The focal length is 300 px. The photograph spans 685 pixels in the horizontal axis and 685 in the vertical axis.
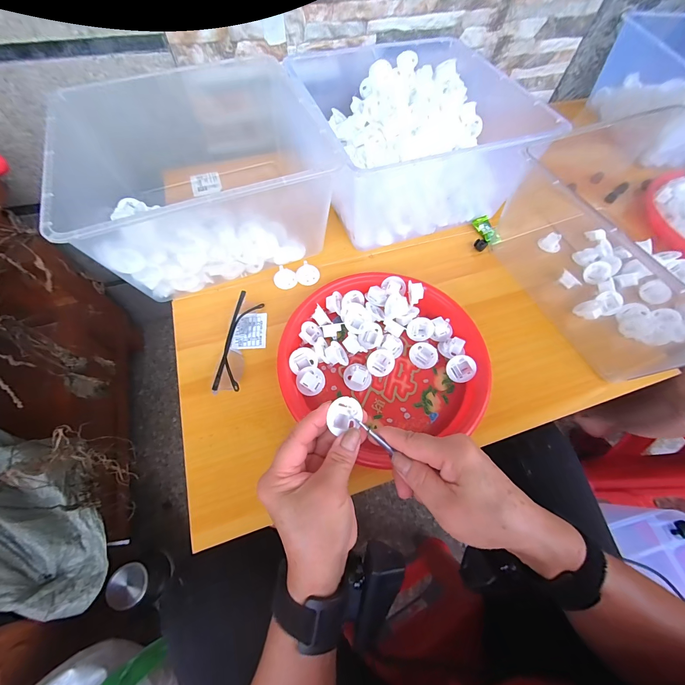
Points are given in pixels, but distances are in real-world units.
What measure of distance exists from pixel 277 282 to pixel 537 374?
13.93 inches

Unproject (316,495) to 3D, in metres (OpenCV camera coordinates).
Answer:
(-0.019, 0.110, 0.218)

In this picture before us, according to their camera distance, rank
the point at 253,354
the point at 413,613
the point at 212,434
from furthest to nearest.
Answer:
the point at 413,613 > the point at 253,354 > the point at 212,434

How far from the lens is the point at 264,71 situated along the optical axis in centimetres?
45.3

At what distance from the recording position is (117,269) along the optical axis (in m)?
0.336

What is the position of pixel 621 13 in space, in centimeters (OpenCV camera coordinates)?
(49.8, -58.8, 54.1)

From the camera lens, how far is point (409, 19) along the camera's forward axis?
491 mm

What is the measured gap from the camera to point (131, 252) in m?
0.329

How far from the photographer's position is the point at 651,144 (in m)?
0.519

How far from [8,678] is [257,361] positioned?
0.480m

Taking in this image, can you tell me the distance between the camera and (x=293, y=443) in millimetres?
237

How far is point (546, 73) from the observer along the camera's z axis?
60.2 cm

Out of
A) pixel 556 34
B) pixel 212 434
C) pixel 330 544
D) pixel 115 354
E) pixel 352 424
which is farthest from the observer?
pixel 115 354

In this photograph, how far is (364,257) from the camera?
453 millimetres

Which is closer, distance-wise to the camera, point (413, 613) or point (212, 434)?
point (212, 434)

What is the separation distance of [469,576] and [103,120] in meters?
0.725

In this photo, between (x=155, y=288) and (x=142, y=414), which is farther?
(x=142, y=414)

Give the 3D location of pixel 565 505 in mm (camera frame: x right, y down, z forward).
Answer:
(232, 169, 315)

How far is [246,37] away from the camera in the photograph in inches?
18.29

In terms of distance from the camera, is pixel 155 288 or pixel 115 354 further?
pixel 115 354

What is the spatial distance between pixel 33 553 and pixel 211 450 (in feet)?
1.134

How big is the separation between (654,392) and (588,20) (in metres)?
0.660

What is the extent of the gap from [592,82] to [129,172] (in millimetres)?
912
